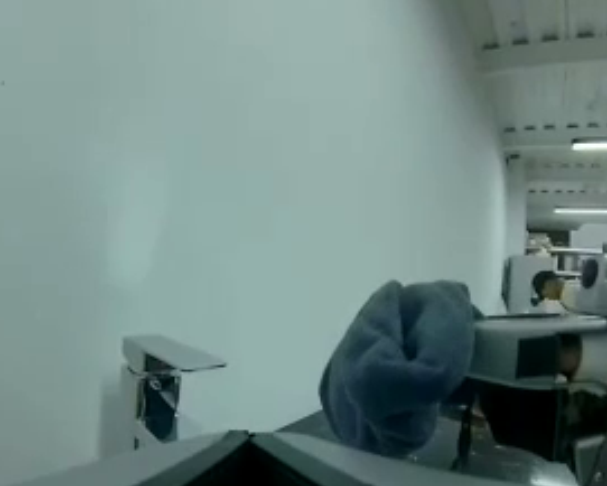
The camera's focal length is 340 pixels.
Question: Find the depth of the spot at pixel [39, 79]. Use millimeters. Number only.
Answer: 214

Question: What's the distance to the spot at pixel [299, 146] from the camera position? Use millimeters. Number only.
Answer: 519

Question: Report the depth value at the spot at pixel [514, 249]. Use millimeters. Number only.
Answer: 3888

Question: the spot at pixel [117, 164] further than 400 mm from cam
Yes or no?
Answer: no

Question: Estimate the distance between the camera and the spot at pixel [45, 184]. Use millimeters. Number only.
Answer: 224

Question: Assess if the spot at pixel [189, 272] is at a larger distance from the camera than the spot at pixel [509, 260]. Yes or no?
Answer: no

